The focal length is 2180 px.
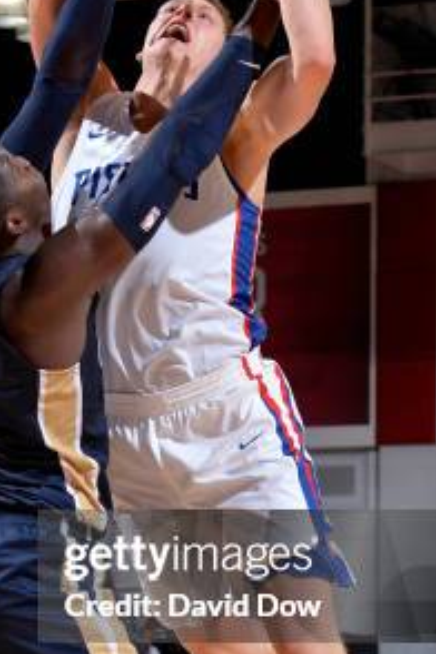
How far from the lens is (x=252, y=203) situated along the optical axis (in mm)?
5388

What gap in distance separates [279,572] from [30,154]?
1.13 metres

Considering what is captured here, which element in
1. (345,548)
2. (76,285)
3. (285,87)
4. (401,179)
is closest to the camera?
(76,285)

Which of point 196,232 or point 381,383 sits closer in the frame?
point 196,232

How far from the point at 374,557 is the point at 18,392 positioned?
33.3 feet

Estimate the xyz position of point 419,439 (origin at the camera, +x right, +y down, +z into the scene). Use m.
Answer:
(2.25, 1.26, 24.46)

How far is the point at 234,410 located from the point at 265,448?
0.12 meters

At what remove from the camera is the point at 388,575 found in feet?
41.9

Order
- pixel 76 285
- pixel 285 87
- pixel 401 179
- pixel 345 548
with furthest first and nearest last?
pixel 401 179, pixel 345 548, pixel 285 87, pixel 76 285

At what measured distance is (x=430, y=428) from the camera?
80.0 feet

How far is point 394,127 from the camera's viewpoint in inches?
892

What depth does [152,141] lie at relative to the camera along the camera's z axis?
4.38m

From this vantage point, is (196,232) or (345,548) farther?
(345,548)

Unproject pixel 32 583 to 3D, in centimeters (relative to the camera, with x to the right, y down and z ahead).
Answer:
(-37, 52, 436)

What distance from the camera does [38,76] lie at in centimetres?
502

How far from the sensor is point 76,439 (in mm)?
4537

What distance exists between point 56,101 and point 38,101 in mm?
41

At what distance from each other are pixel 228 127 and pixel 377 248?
20.3 m

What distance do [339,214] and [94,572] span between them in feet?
67.6

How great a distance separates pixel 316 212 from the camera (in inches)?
983

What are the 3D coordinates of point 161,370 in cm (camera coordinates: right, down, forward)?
(-14, 11, 529)

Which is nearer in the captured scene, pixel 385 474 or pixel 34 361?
pixel 34 361

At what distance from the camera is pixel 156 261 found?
5.25 metres
